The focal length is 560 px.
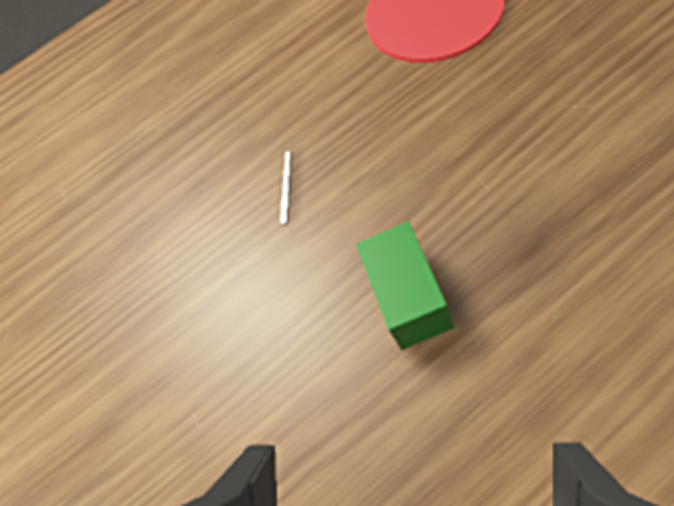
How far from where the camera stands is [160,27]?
0.481 metres

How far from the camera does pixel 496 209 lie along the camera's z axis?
0.314 metres

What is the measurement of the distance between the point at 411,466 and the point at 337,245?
0.132 metres

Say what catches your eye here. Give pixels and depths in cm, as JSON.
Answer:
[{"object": "block", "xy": [405, 286], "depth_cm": 27.2}, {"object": "coaster", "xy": [436, 11], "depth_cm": 39.5}]

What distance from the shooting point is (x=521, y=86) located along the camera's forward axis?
349 mm

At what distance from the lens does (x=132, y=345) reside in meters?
0.344

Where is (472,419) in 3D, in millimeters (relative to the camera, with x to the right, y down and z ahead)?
(66, 81, 266)

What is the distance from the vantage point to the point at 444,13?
0.392 m

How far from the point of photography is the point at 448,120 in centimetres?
35.3

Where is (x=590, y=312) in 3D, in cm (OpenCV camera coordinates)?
(12.8, 3.0, 27.1)

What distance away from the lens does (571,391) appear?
0.257 meters

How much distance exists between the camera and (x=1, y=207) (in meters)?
0.433
